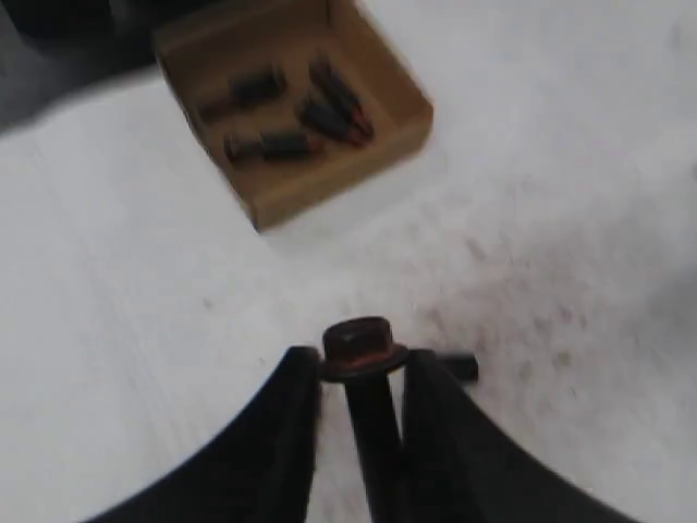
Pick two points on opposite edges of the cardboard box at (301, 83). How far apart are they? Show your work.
Actual size ≈ 19.1 cm
Edges: (197, 137), (383, 42)
Size in pixels = √((383 - 197)² + (137 - 42)²) = 209 px
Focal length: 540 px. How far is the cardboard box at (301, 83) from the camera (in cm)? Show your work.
Distance = focal length · actual size / size in pixels = 540 · 19.1 / 209 = 49.3 cm
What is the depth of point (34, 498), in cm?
33.3
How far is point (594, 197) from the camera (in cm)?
49.9
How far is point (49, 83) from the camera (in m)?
0.556
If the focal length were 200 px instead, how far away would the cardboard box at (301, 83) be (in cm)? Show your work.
Distance = focal length · actual size / size in pixels = 200 · 19.1 / 209 = 18.3 cm
